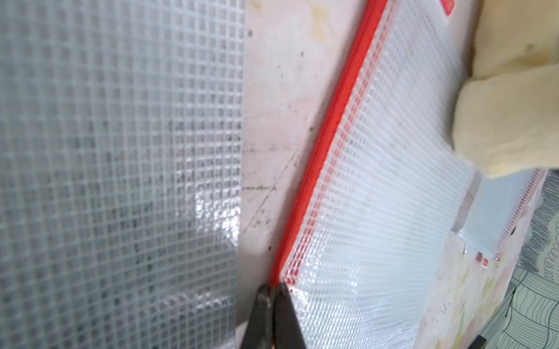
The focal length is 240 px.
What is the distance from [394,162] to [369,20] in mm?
61

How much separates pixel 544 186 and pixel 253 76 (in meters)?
0.70

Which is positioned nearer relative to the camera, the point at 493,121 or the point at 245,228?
the point at 245,228

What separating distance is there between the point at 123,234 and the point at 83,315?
0.02m

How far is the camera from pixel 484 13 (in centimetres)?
12.9

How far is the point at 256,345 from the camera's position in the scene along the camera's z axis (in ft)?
0.22

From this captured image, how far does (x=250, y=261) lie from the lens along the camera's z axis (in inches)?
3.45

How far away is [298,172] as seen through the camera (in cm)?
8.9

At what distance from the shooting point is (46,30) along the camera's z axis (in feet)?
0.14

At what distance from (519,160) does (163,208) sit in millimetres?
160

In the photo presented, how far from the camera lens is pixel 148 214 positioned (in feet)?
0.21

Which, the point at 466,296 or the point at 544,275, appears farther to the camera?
the point at 544,275

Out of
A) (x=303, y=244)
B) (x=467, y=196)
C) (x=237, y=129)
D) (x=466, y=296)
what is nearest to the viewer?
(x=237, y=129)

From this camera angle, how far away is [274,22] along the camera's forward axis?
0.223ft

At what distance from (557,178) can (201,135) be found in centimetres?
71.1

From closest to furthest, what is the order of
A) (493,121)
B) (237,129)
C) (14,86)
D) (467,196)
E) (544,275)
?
(14,86), (237,129), (493,121), (467,196), (544,275)

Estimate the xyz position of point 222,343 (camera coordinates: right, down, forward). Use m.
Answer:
(-0.021, 0.058, 0.091)

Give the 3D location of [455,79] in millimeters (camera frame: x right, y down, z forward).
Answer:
(98, -50, 135)

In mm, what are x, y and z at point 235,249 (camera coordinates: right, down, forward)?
(-15, 24, 82)

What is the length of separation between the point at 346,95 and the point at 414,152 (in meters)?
0.06

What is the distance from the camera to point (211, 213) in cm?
7.4

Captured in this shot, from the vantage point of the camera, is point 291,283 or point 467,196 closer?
point 291,283

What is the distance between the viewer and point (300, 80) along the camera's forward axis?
0.08 meters
